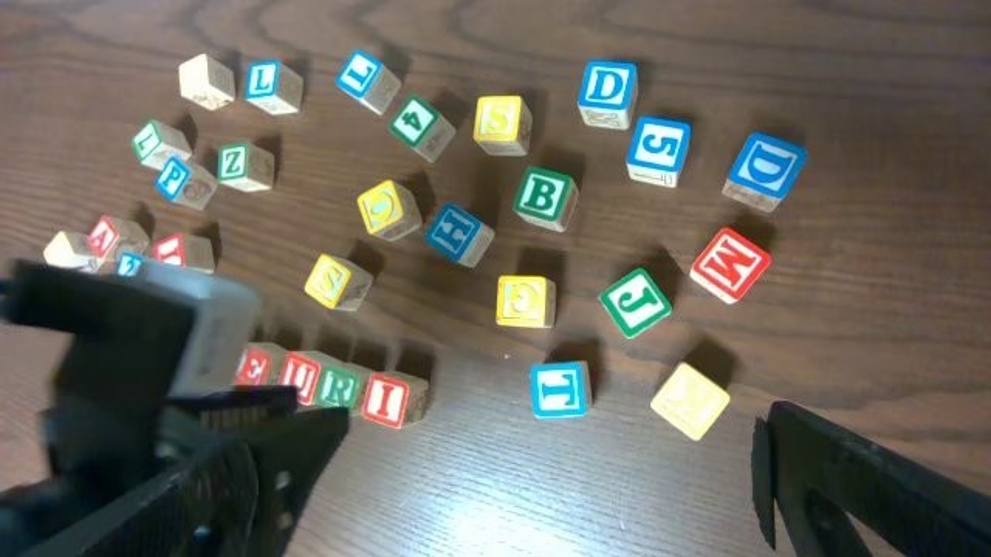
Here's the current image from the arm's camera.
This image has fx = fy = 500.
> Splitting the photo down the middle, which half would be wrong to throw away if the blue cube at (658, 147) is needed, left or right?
right
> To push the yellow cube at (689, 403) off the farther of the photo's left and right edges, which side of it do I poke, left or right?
right
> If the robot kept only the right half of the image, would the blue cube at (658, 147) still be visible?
yes
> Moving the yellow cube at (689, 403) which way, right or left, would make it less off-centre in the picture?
left
